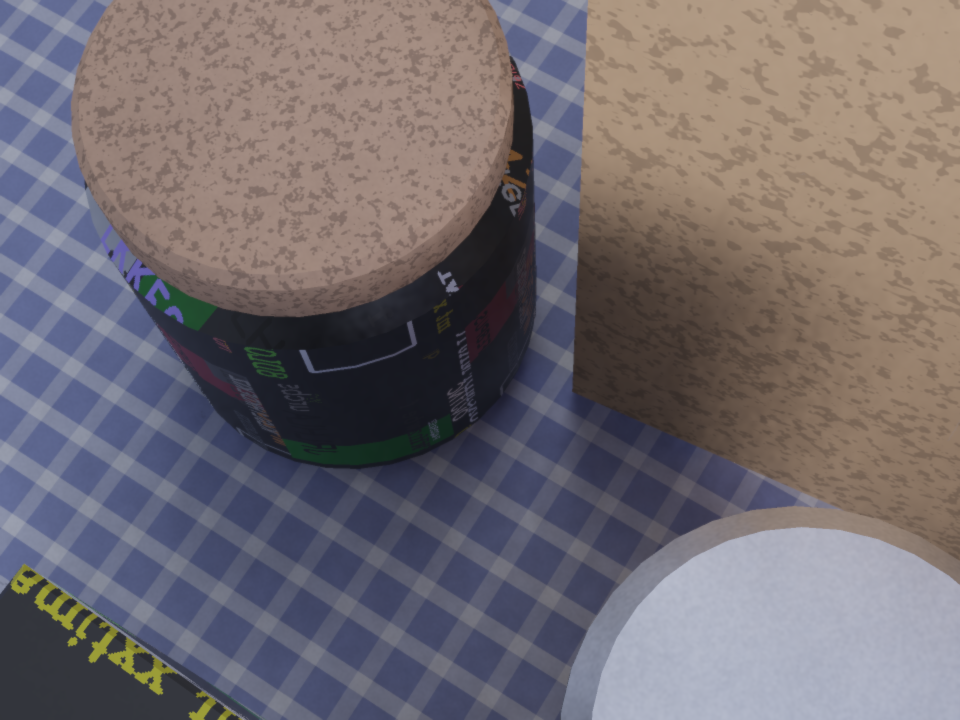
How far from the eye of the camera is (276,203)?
23.4 centimetres

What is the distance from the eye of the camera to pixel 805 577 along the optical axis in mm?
183

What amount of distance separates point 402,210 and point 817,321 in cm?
7.3

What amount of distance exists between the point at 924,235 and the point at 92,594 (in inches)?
7.94

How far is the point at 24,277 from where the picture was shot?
0.341m

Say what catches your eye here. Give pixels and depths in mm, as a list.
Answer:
- jar (319, 210): 233 mm

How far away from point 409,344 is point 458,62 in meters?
0.052

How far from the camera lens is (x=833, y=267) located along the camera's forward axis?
0.708 ft

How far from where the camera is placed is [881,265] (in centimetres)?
20.9

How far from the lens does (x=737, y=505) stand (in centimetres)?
31.2

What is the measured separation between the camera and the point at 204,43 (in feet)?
0.808

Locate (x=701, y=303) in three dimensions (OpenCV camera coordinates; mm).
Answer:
(40, -10, 249)

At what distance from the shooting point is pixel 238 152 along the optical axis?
0.238 m

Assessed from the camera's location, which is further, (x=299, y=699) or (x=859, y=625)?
(x=299, y=699)

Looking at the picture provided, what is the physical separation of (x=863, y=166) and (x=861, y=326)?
0.155 ft

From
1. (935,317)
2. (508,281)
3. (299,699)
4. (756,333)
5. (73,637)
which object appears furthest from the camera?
(299,699)

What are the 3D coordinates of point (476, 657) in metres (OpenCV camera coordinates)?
(-0.001, 0.065, 0.302)

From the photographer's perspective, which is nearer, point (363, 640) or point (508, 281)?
point (508, 281)
